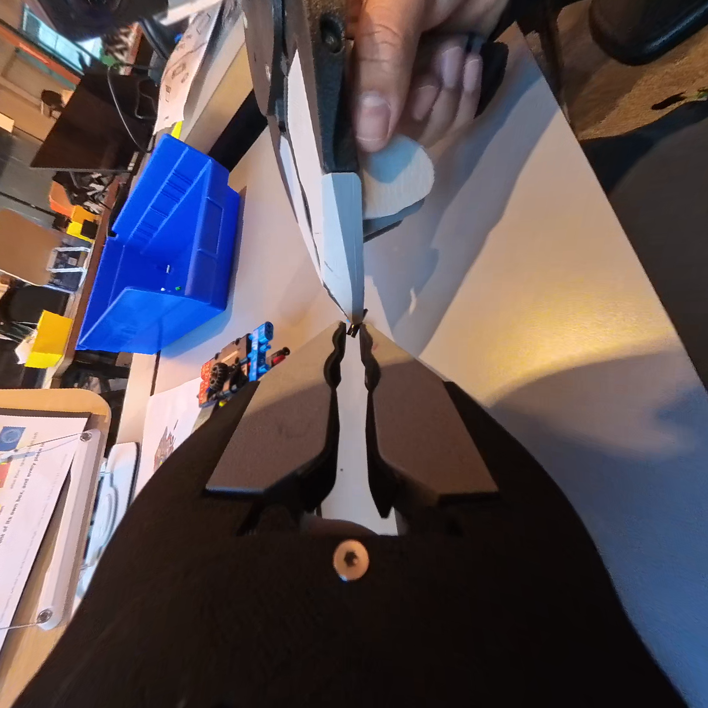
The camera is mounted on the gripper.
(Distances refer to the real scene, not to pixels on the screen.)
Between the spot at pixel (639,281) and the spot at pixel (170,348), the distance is 54.9 centimeters.
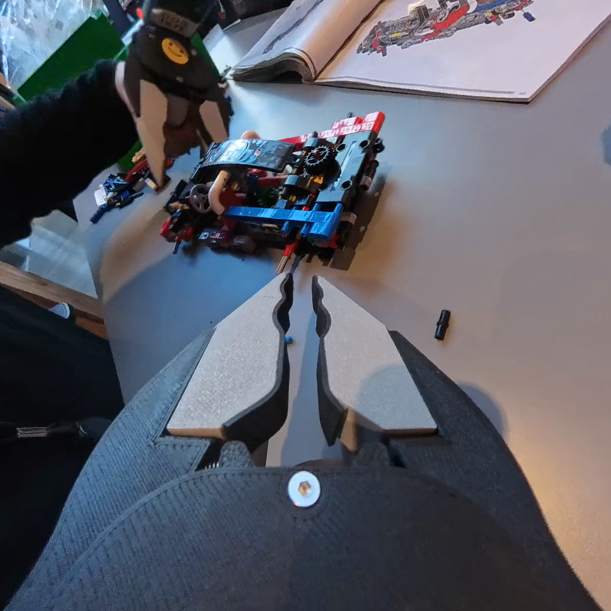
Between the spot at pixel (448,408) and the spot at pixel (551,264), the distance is 12.1 centimeters.
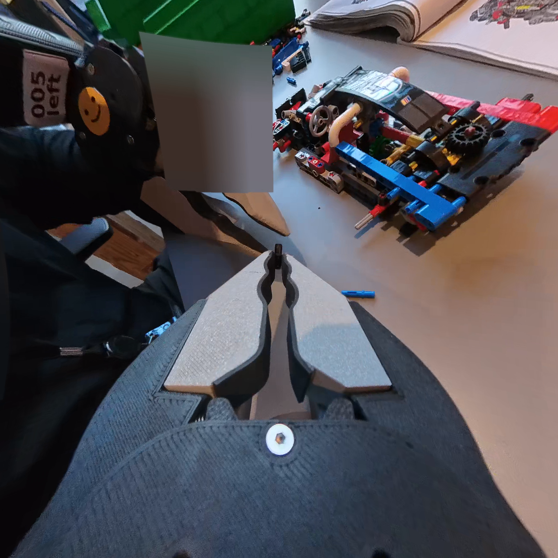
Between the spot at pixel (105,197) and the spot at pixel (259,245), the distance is 26.2 centimeters.
